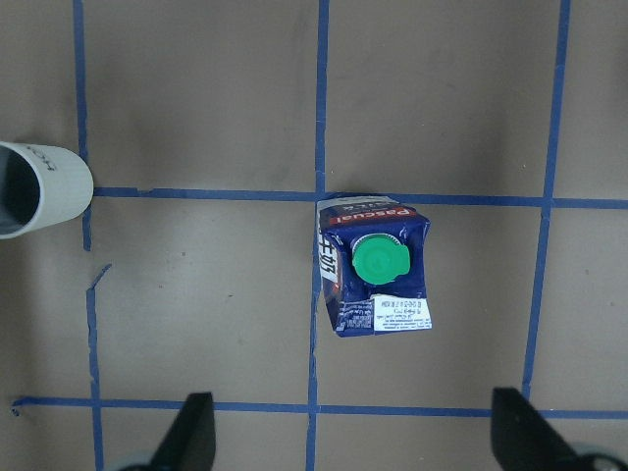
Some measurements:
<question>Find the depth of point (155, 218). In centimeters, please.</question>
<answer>That's 48.3 cm.</answer>
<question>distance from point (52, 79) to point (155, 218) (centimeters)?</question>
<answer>They're about 17.3 cm apart.</answer>
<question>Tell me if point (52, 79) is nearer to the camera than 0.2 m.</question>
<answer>no</answer>
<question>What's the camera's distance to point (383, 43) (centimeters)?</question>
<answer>It's about 45.4 cm away.</answer>
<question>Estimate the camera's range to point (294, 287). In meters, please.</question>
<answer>Approximately 0.495 m.</answer>
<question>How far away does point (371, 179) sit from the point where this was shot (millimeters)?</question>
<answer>It's 476 mm away.</answer>
